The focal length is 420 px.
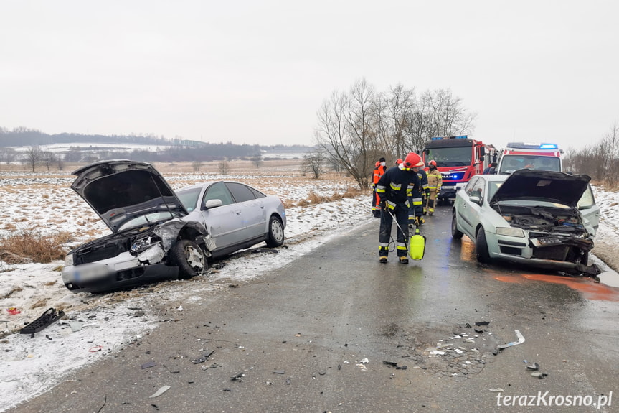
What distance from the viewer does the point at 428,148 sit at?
18.9 m

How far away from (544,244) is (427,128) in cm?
3904

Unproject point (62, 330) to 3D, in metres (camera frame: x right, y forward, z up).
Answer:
(-2.54, 4.32, -1.27)

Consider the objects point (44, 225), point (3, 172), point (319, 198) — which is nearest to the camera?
point (44, 225)

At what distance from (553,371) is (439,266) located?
3855 mm

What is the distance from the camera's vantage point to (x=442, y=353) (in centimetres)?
369

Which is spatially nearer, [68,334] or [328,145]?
[68,334]

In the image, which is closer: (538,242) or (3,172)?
(538,242)

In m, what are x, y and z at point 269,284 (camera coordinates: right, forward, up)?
(-0.58, 6.09, -1.12)

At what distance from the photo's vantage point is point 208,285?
6.00 metres

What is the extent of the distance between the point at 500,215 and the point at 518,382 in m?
4.59

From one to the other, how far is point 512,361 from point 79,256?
549cm

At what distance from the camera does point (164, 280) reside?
638 cm

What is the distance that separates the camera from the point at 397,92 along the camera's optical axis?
129ft

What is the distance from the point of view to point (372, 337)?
13.2ft

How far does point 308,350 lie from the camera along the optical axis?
12.3 ft

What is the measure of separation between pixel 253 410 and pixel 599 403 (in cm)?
236

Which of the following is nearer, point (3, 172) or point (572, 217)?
point (572, 217)

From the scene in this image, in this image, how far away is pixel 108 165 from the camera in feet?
20.1

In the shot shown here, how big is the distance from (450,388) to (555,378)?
854 millimetres

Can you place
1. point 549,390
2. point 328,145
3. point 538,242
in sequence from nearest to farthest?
point 549,390 → point 538,242 → point 328,145

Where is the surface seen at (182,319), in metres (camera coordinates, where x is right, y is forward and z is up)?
(-1.38, 4.58, -1.23)

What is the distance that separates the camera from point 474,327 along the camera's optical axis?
4.32 metres
